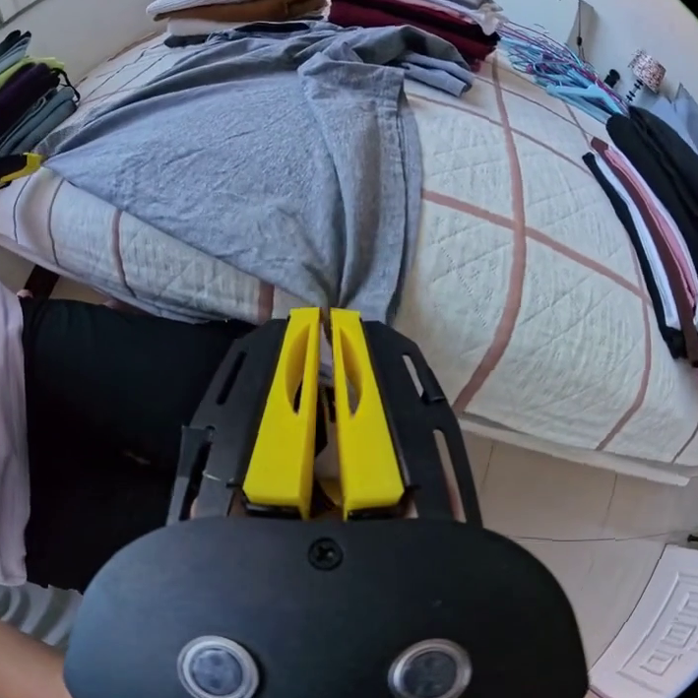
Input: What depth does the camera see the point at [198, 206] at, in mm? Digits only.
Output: 180
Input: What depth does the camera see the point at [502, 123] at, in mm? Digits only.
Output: 240
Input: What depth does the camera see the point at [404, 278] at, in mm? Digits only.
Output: 178
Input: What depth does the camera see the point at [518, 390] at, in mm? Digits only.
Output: 197
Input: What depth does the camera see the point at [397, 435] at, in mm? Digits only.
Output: 73
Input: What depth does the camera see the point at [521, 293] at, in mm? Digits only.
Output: 178
